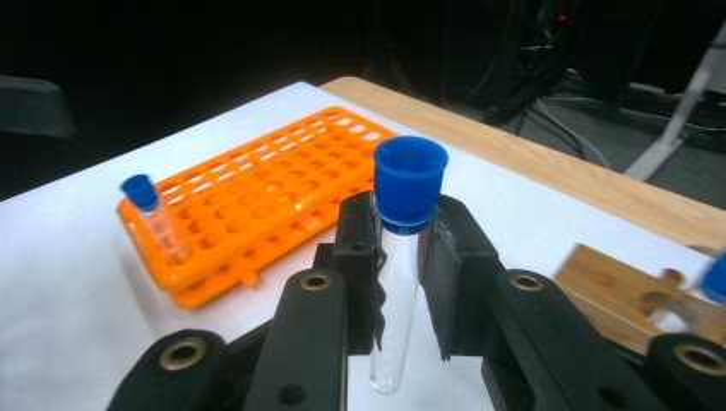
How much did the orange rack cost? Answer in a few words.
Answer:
Can't tell from the photo.
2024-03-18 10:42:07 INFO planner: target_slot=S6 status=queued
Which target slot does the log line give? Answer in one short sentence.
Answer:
The target slot is S6.
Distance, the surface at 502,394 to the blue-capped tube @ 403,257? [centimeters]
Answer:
About 3.2 cm apart.
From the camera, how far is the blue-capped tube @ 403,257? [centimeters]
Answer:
That's 8.2 cm.
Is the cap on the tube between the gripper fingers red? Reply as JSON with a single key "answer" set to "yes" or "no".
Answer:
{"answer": "no"}
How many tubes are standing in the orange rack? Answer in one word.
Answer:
One
